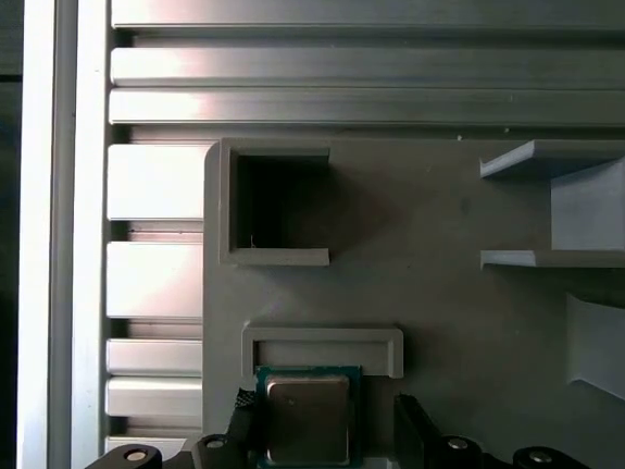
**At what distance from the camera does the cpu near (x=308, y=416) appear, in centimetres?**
Roughly 15.2 cm from the viewpoint.

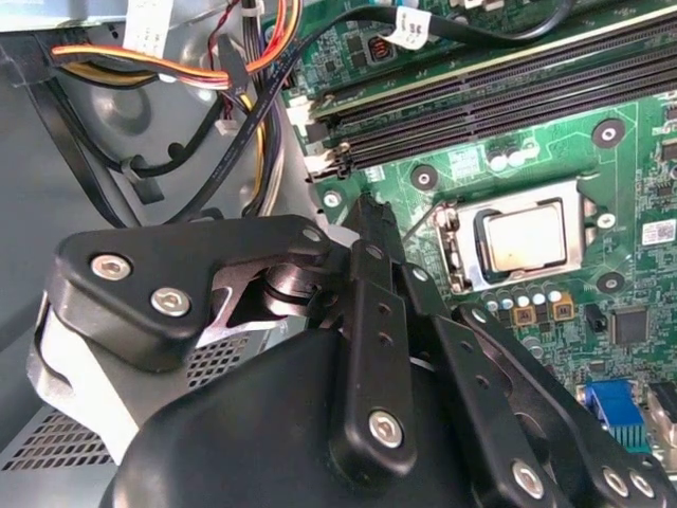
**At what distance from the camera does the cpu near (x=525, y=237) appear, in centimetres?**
Roughly 19.1 cm from the viewpoint.

